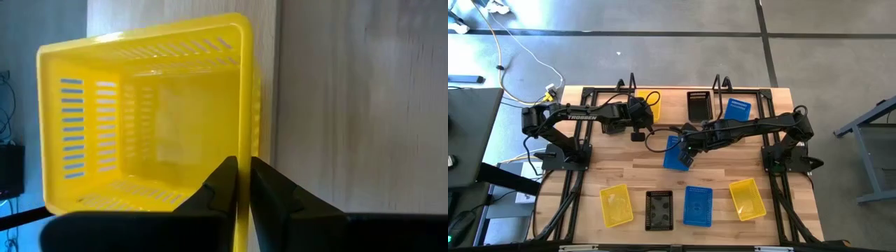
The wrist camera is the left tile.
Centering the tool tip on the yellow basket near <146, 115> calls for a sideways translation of 8.0 centimetres to the left.
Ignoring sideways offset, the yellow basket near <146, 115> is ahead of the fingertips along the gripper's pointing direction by 9.6 centimetres.
